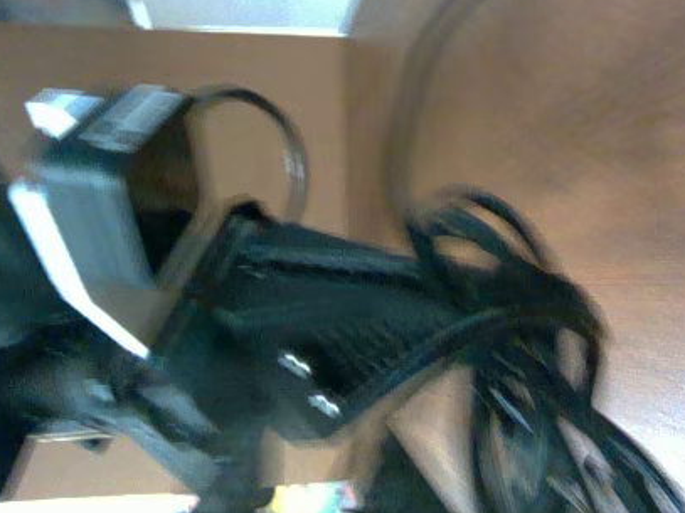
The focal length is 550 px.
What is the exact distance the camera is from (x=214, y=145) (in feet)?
3.128

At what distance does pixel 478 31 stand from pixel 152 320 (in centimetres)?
39.0

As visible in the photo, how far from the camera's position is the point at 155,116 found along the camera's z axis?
14.4 centimetres

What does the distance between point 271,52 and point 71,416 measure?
90.7 centimetres

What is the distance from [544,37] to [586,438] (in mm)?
283

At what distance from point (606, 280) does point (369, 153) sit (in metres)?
0.555

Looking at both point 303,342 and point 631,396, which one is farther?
point 631,396

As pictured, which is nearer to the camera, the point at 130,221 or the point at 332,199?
the point at 130,221

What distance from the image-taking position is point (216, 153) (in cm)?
95.4

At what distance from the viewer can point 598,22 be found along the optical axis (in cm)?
30.0

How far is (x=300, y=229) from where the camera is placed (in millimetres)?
189

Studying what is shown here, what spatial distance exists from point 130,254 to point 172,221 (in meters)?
0.020

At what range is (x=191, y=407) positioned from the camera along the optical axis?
148 mm

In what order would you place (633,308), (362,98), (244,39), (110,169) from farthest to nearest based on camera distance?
(244,39) > (362,98) > (633,308) > (110,169)

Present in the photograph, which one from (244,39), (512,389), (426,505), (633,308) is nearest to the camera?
(426,505)

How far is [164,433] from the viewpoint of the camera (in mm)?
154

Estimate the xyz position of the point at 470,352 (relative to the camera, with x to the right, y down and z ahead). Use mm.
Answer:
(37, 28, 160)

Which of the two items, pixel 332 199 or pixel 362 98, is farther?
pixel 332 199

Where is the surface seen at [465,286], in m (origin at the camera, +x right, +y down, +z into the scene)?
(0.036, 0.009, 0.161)

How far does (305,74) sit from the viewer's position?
100.9cm

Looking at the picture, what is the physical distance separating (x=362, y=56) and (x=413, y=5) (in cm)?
24.9

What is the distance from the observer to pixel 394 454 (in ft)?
0.254

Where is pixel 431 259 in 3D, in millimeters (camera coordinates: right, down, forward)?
(27, 1, 166)
